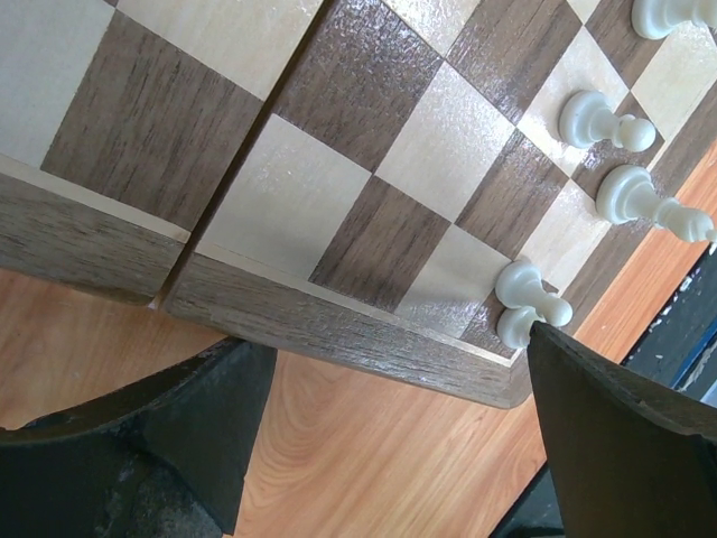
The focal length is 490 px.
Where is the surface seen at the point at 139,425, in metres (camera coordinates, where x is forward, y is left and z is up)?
(0.076, 0.033, -0.024)

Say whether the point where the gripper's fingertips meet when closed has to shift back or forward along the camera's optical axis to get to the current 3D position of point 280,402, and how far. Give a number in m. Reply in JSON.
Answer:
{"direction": "forward", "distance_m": 0.023}

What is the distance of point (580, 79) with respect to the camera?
127 millimetres

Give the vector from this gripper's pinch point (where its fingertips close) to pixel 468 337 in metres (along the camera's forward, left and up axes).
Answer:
(0.008, -0.023, -0.004)

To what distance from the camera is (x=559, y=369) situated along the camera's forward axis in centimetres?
11.5

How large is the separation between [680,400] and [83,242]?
0.117 meters

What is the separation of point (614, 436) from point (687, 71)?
124mm

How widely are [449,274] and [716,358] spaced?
10.75 inches

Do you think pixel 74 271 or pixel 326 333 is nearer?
pixel 74 271

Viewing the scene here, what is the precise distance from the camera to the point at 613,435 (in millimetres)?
85

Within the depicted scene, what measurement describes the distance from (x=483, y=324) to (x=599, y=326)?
112mm

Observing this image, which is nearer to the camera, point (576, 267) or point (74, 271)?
point (74, 271)

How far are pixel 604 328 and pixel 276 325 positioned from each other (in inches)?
7.25

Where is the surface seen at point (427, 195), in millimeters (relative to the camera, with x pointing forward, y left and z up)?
(125, -18, 19)

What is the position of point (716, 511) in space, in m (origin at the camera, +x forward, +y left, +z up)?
(0.057, -0.046, -0.031)

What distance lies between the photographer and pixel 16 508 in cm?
5.7

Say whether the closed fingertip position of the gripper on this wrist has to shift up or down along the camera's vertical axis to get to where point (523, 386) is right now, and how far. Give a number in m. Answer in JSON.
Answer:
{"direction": "down", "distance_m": 0.027}

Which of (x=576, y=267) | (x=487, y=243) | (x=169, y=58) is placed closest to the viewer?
(x=169, y=58)

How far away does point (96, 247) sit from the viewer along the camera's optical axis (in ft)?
0.326

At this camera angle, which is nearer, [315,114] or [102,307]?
[315,114]

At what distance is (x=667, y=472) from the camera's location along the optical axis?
0.221 feet

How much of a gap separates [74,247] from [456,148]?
0.285 ft

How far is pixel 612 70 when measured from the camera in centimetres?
13.0

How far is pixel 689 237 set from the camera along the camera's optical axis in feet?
0.424

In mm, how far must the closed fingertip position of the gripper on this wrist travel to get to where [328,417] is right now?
57

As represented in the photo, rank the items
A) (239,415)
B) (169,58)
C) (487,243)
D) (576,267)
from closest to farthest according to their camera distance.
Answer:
(169,58) → (239,415) → (487,243) → (576,267)

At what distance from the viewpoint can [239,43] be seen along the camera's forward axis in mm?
93
